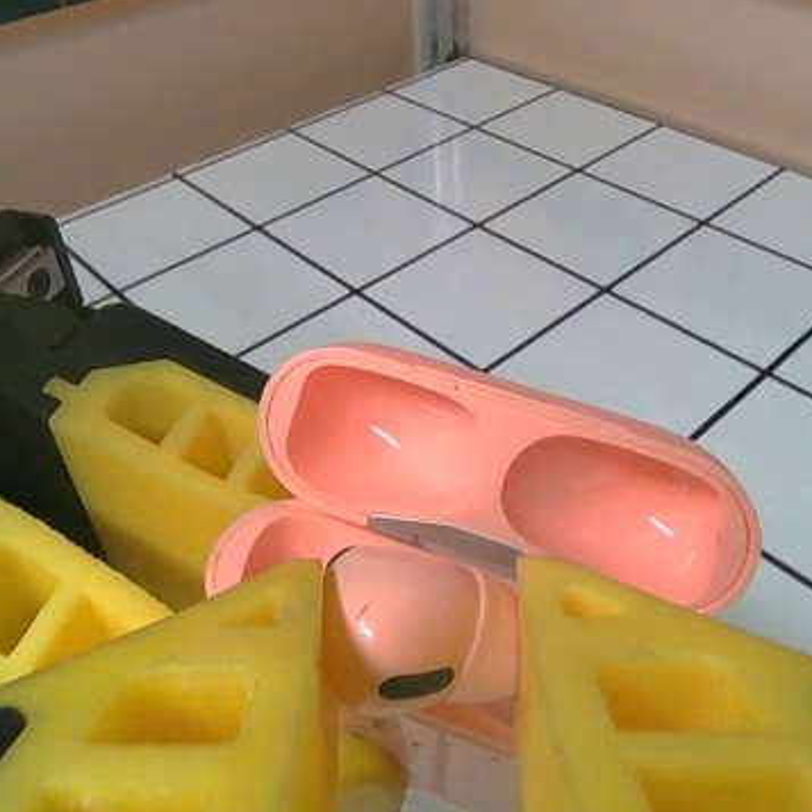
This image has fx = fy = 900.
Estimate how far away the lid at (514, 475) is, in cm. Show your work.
Actual span ≈ 5.5 cm
Endpoints: (272, 464), (740, 486)
Span in the image = √((740 - 272)² + (486 - 464)²) = 469 px
Depth = focal length · actual span / span in the image = 900 · 5.5 / 469 = 10.6 cm
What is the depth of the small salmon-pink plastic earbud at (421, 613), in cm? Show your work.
Actual span ≈ 1.4 cm
Endpoints: (421, 551), (421, 706)
Span in the image = 706 - 551 = 155 px
Depth = focal length · actual span / span in the image = 900 · 1.4 / 155 = 8.1 cm
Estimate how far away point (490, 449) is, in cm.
10.7
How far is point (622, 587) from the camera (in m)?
0.08
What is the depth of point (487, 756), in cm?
10.1
